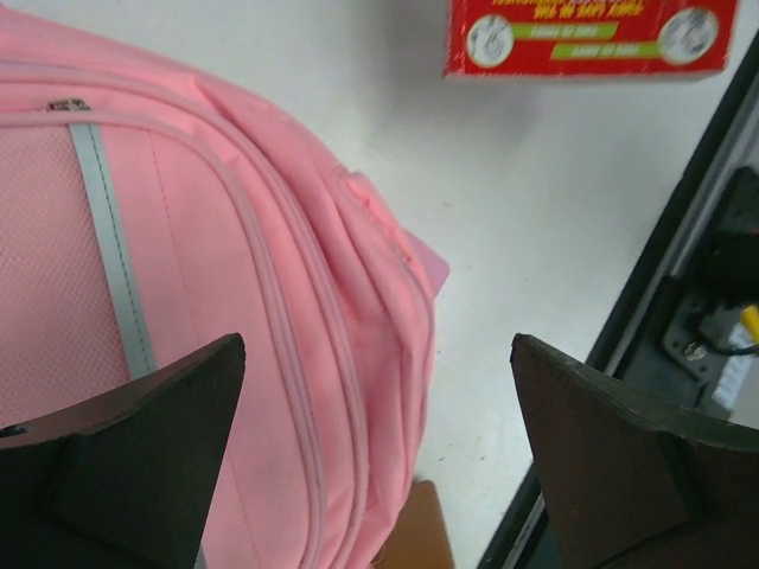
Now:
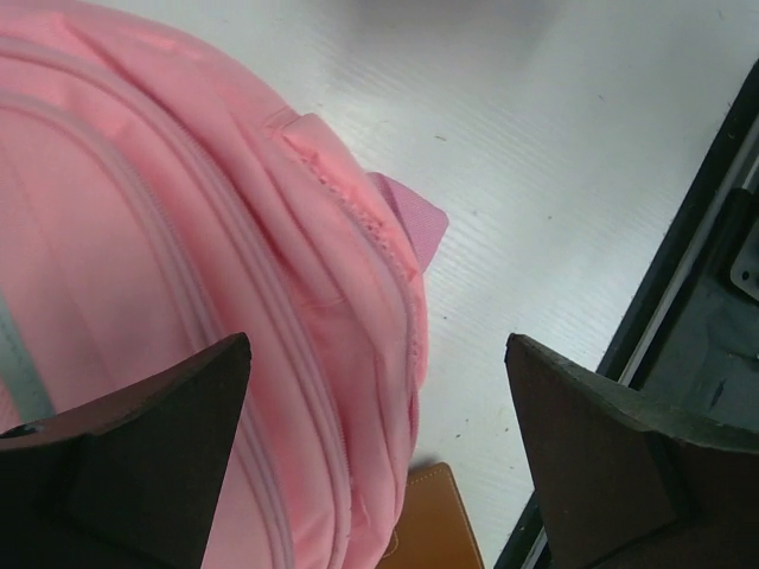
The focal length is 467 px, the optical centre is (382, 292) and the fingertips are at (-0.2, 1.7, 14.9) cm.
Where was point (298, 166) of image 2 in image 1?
[356, 205]
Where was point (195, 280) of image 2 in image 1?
[279, 285]
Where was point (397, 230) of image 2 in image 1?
[420, 266]
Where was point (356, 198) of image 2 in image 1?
[393, 237]
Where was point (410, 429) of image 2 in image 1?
[420, 425]
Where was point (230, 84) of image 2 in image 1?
[309, 140]
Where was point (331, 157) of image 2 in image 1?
[377, 204]
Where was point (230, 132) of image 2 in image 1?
[310, 173]
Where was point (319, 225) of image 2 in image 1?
[369, 251]
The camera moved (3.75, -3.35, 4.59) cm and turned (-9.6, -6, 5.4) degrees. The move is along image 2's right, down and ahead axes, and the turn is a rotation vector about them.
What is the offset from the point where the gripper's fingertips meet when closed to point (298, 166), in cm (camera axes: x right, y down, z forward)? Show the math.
Same point in image 1: (356, 205)
Lens distortion: small
Corrected for the turn = (356, 205) rotated by (9.6, 6, -5.4) degrees = (393, 122)
Disparity in x = 393 − 298 = 95 px
Pixels from centre = 393 − 382 = 11 px
Depth = (focal length × move right − pixels from centre × move ahead) ÷ disparity = (467 × 3.75 − 11 × 4.59) ÷ 95 = (1751.25 − 50.49) ÷ 95 = 1700.76 ÷ 95 = 17.9 cm
Right of the camera = (x − centre x) × depth ÷ focal length = (298 − 382) × 17.9 ÷ 467 = -3.2 cm
Down from the camera = (y − centre y) × depth ÷ focal length = (166 − 292) × 17.9 ÷ 467 = -4.8 cm
Offset = (right, down, depth) − fingertips = (-3.2, -4.8, 17.9) − (-0.2, 1.7, 14.9) = (-3.0, -6.5, 3.0) cm
Would closing now pinch that exact spot? no
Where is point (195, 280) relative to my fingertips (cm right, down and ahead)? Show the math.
Same point in image 1: (279, 285)
Lens distortion: small
Corrected for the turn = (279, 285) rotated by (9.6, 6, -5.4) degrees = (324, 214)
Disparity in x = 324 − 195 = 129 px
Pixels from centre = 324 − 382 = -58 px
Depth = (focal length × move right − pixels from centre × move ahead) ÷ disparity = (467 × 3.75 − (-58) × 4.59) ÷ 129 = (1751.25 − (-266.22)) ÷ 129 = 2017.47 ÷ 129 = 15.6 cm
Right of the camera = (x − centre x) × depth ÷ focal length = (195 − 382) × 15.6 ÷ 467 = -6.2 cm
Down from the camera = (y − centre y) × depth ÷ focal length = (280 − 292) × 15.6 ÷ 467 = -0.4 cm
Offset = (right, down, depth) − fingertips = (-6.2, -0.4, 15.6) − (-0.2, 1.7, 14.9) = (-6.0, -2.1, 0.7) cm
Would closing now pinch that exact spot? no
